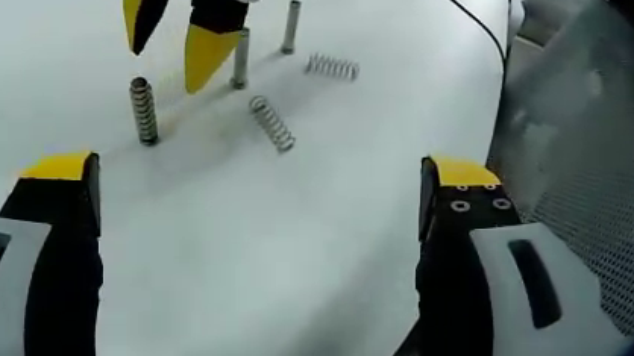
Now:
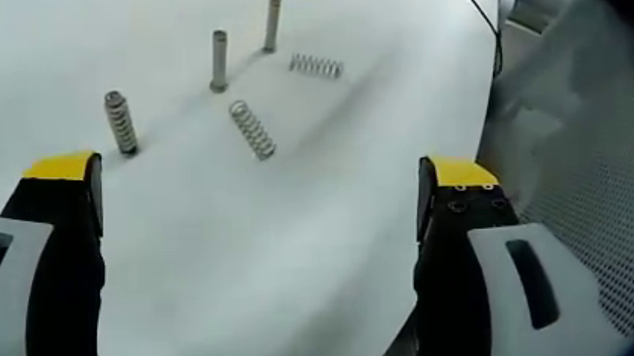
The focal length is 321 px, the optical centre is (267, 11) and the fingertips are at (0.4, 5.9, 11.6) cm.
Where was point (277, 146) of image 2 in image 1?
[296, 139]
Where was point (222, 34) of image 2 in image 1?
[245, 30]
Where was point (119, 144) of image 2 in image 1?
[139, 132]
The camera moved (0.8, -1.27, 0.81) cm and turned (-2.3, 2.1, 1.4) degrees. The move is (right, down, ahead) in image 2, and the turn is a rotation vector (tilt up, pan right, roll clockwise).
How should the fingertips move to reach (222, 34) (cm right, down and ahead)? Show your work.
In image 1: (245, 30)
Lens distortion: small
With the camera's turn undone = (245, 30) rotated by (2.3, -2.1, -1.4) degrees = (234, 18)
Shift in y = 18 - 34 = -16 px
Pixels from centre = 18 - 11 = 7 px
Depth = (focal length · move down - pixels from centre · move ahead) / shift = (321 · (-1.27) - 7 · 0.81) / (-16) = (-407.67 - 5.67) / (-16) = -413.34 / (-16) = 25.8 cm
Right of the camera = (x - centre x) · depth / focal length = (222 - 267) · 25.8 / 321 = -3.6 cm
Down from the camera = (y - centre y) · depth / focal length = (34 - 11) · 25.8 / 321 = 1.8 cm
From the fingertips = (right, down, depth) - fingertips = (-3.6, 1.8, 25.8) - (0.4, 5.9, 11.6) = (-4.0, -4.1, 14.2) cm
Between the fingers? no
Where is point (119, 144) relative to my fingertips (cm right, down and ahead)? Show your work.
In image 1: (139, 132)
Lens distortion: too large to triangulate
Depth by eye ≈ 19.8 cm
Right of the camera ≈ -10.6 cm
Down from the camera ≈ 9.6 cm
From the fingertips = (right, down, depth) - fingertips = (-10.6, 9.6, 19.8) - (0.4, 5.9, 11.6) = (-11.0, 3.7, 8.2) cm
Between the fingers? no
